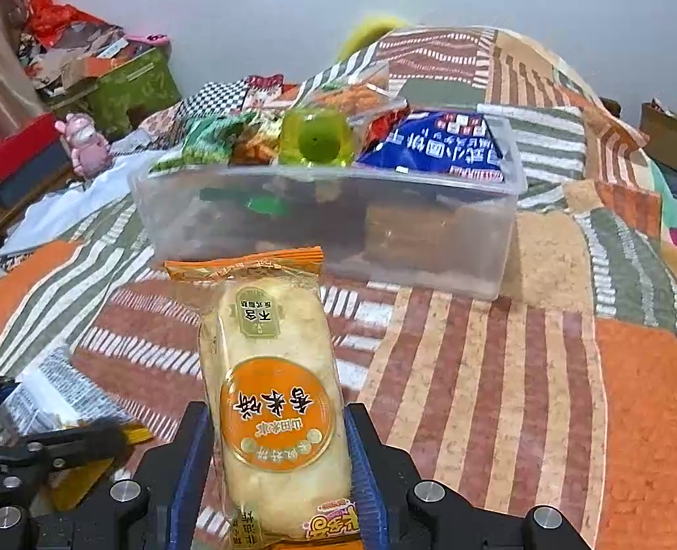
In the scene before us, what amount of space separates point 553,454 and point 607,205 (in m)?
0.235

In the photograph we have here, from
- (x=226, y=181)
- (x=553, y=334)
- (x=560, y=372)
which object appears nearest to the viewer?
(x=560, y=372)

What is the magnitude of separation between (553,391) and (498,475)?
0.183ft

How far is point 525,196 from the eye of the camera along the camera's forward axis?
338 mm

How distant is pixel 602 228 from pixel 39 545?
35.5 centimetres

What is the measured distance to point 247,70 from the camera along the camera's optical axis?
1609mm

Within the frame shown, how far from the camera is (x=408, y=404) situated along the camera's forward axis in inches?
7.10

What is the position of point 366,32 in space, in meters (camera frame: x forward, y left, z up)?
(1.379, -0.146, 0.946)

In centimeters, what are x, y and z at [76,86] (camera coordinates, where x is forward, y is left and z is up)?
(126.4, 101.0, 81.0)

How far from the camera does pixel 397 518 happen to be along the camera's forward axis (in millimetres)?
69

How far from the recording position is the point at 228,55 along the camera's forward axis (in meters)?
1.570

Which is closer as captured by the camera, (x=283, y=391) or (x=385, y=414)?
(x=283, y=391)

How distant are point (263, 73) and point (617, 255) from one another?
5.562 feet

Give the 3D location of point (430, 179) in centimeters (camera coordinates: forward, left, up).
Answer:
(19.5, -4.7, 4.8)

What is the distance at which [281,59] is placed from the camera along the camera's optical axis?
1540 millimetres

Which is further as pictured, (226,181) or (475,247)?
(226,181)

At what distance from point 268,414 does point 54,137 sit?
1295mm

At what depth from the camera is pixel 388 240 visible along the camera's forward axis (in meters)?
0.226

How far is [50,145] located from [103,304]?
1.060 metres

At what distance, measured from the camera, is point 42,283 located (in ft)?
0.953

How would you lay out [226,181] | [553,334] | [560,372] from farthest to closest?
1. [226,181]
2. [553,334]
3. [560,372]

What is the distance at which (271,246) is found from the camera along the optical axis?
0.258 meters

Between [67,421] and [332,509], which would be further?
[67,421]
